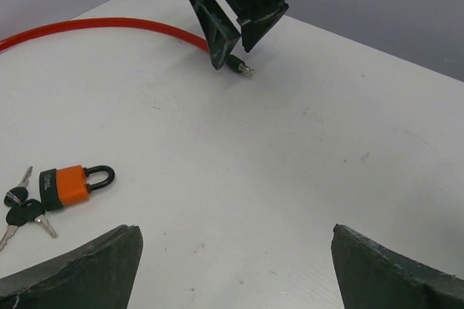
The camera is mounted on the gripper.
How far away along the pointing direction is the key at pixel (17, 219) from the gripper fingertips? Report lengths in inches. about 4.1 in
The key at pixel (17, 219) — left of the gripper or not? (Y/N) Y
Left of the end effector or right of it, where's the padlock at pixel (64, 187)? left
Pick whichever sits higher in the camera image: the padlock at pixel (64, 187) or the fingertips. the padlock at pixel (64, 187)
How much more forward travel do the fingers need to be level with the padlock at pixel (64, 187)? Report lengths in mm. about 129 mm
